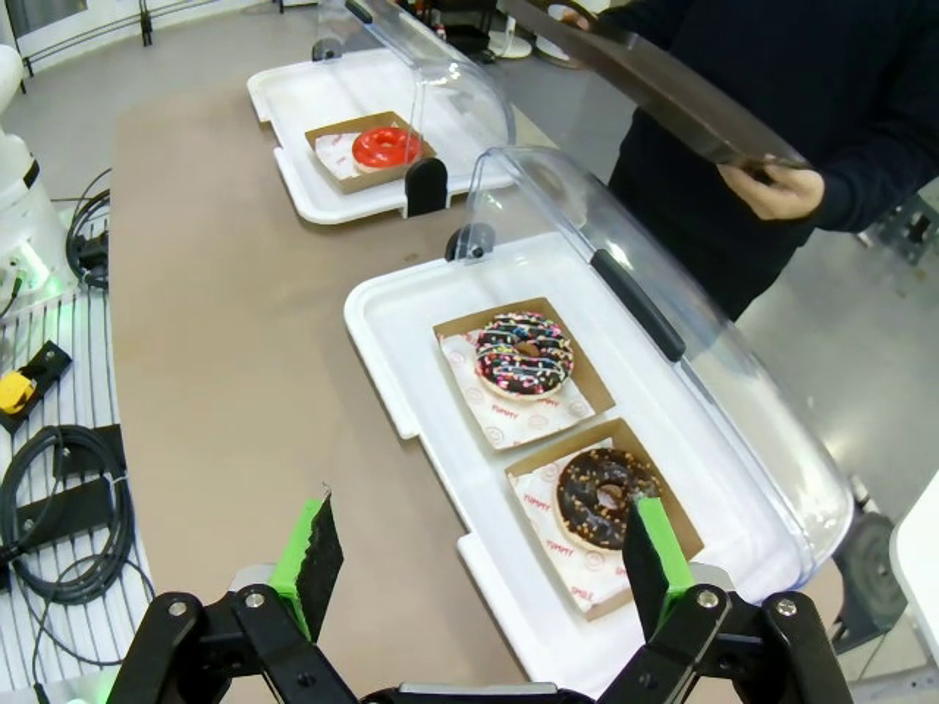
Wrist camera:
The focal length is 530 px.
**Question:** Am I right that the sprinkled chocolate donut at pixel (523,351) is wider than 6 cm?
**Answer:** yep

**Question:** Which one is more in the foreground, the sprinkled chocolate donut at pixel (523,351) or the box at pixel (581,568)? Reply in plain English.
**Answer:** The box, it seems.

